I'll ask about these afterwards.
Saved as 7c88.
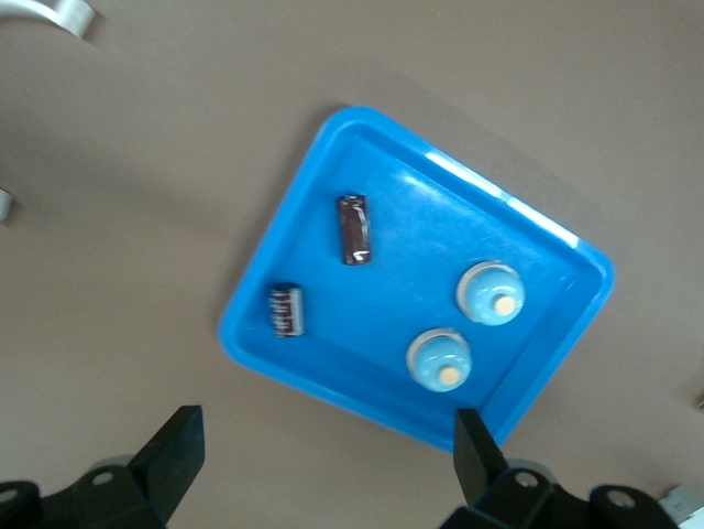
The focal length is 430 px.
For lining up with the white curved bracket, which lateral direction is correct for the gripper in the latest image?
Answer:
left
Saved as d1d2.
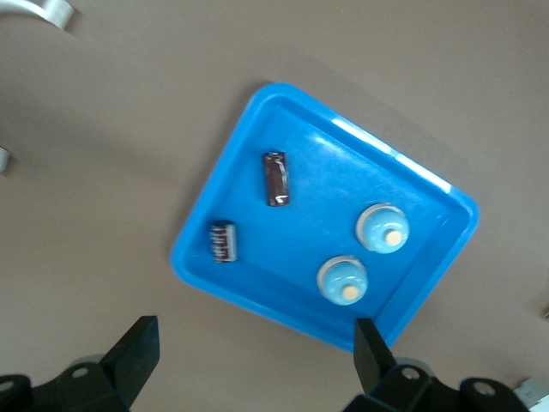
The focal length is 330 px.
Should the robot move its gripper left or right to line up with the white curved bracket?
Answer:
left
